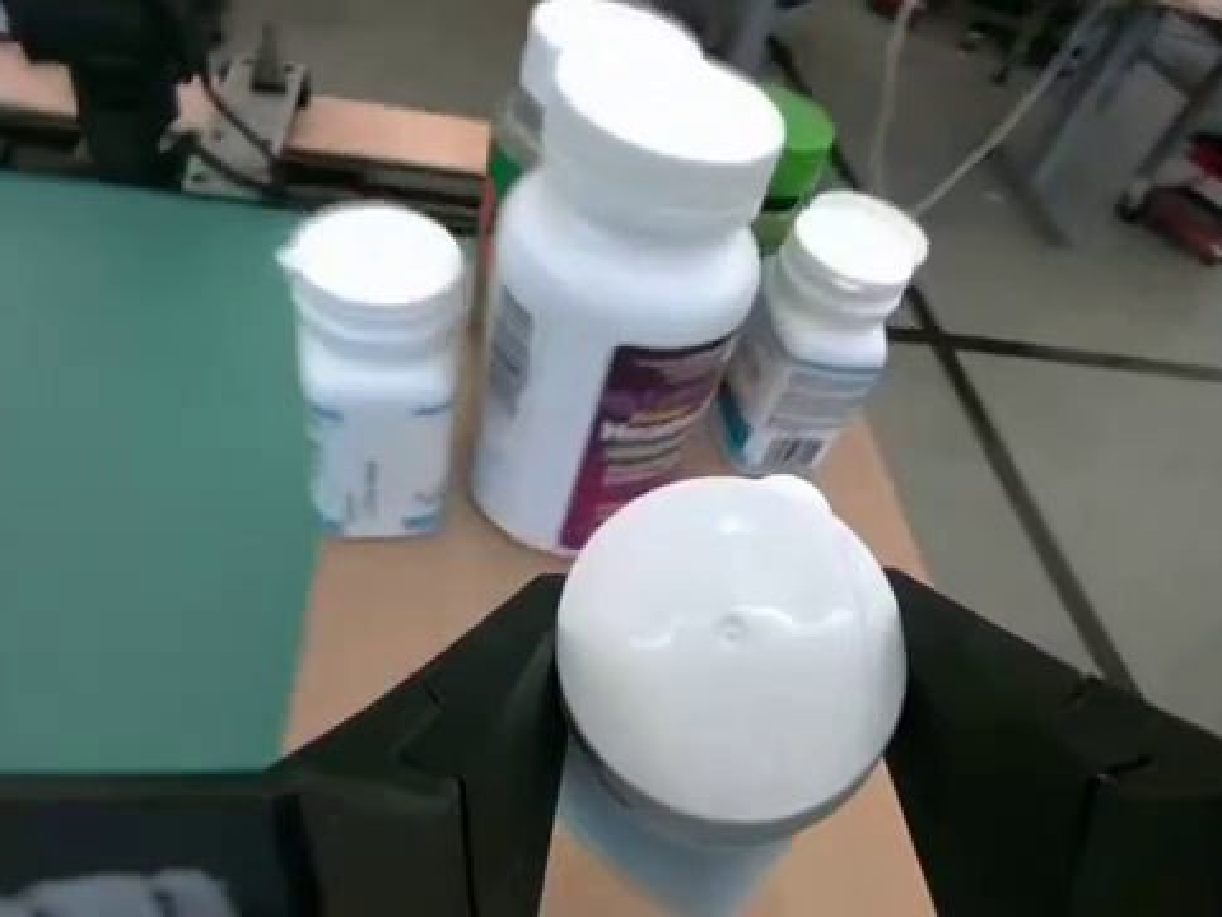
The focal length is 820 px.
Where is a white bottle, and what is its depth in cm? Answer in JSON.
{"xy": [625, 263], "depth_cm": 17.7}
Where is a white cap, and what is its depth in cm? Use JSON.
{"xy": [726, 625], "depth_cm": 9.1}
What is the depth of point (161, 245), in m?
0.492
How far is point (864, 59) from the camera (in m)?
3.416
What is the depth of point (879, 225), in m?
0.260
